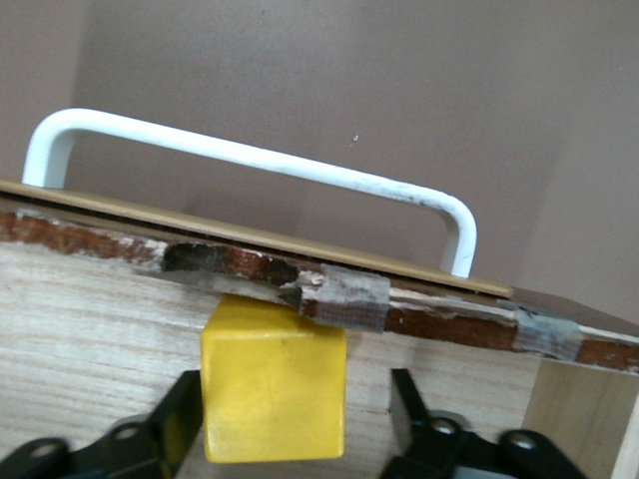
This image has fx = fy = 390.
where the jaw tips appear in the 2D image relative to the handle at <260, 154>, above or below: below
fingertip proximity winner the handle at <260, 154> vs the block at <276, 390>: block
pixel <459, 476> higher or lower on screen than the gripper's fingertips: lower
